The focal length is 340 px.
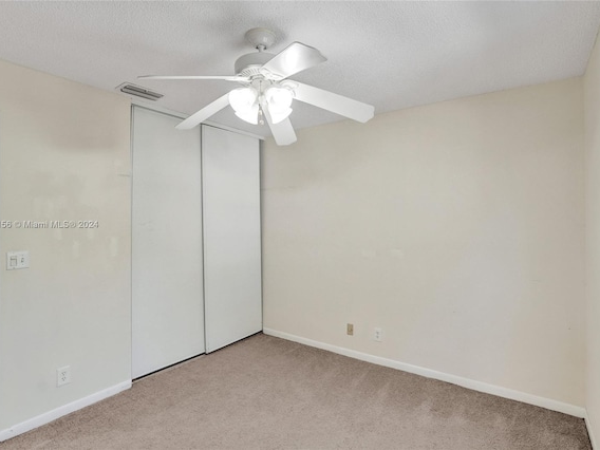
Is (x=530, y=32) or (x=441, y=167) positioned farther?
(x=441, y=167)

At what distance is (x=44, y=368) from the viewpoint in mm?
2224

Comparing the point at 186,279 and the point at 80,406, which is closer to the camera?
the point at 80,406

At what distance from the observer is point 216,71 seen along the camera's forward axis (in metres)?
2.19

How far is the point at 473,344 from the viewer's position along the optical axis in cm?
263

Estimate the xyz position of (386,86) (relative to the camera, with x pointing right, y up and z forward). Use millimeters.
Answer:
(617, 996, 2437)

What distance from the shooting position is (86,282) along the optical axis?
2429 millimetres

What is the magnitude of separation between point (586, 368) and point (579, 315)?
0.33m

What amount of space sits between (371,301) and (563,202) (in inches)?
65.1

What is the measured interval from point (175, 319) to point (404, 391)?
79.8 inches

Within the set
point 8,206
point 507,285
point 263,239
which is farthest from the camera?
point 263,239

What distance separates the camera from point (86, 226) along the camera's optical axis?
2.43m

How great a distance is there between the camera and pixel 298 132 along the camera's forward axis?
11.9 ft

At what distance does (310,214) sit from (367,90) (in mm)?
1427

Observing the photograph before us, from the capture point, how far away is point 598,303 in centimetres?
183

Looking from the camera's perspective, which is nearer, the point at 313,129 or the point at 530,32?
the point at 530,32

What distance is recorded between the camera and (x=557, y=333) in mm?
2319

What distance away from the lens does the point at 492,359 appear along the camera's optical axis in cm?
255

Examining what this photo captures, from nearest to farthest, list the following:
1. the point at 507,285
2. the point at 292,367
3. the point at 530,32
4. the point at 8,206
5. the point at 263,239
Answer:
the point at 530,32, the point at 8,206, the point at 507,285, the point at 292,367, the point at 263,239

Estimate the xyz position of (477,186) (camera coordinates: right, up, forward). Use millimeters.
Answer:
(1362, 295, 2599)

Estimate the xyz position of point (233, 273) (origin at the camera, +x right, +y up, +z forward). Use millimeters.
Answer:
(-703, -511, 3625)

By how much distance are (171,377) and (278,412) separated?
3.43 ft

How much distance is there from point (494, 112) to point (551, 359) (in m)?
1.80
